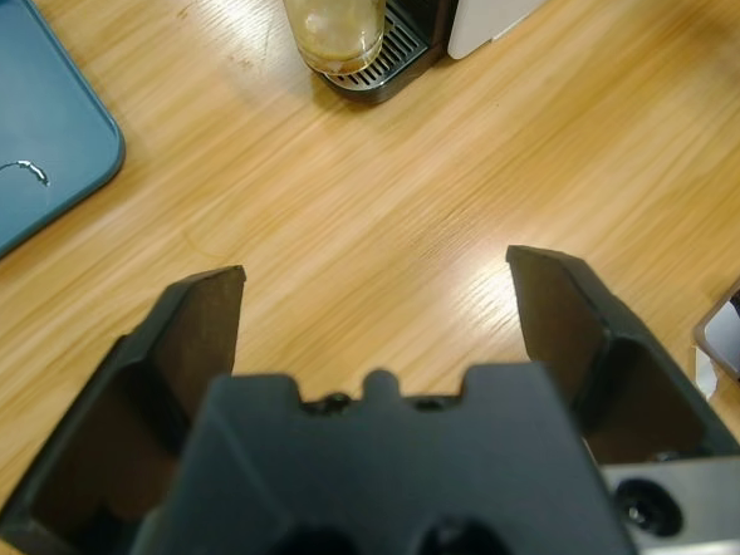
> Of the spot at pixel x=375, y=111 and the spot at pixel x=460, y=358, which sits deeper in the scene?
The spot at pixel x=375, y=111, by depth.
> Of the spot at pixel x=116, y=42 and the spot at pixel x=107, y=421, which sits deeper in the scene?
The spot at pixel x=116, y=42, by depth.
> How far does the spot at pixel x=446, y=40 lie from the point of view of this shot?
I'd say 292 mm.
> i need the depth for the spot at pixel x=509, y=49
It's 316 mm away.
